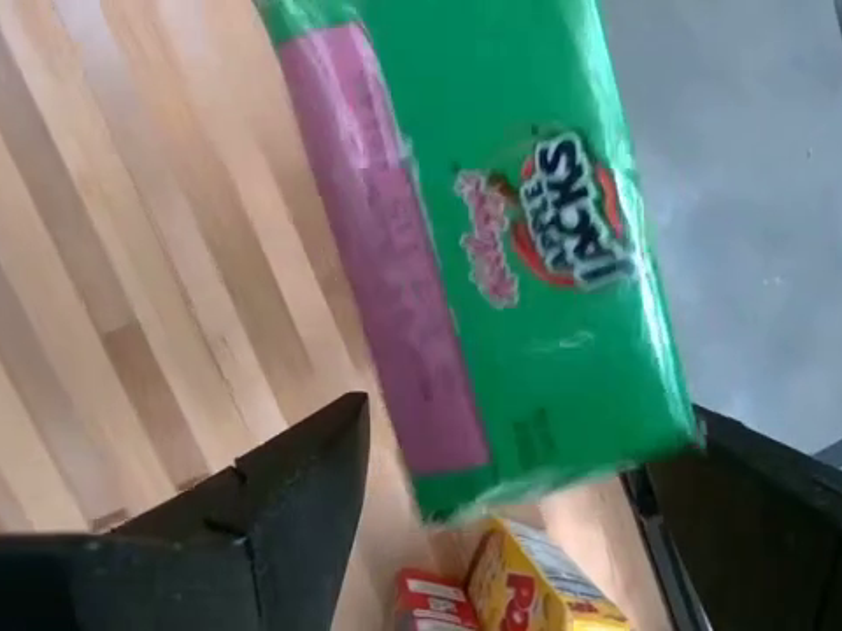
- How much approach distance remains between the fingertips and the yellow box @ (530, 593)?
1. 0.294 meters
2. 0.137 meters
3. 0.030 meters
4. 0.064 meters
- 2
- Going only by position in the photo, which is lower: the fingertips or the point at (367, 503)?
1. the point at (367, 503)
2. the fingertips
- 1
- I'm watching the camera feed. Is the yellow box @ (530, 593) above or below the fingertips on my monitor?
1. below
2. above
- 1
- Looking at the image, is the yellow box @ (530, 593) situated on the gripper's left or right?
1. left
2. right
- 2
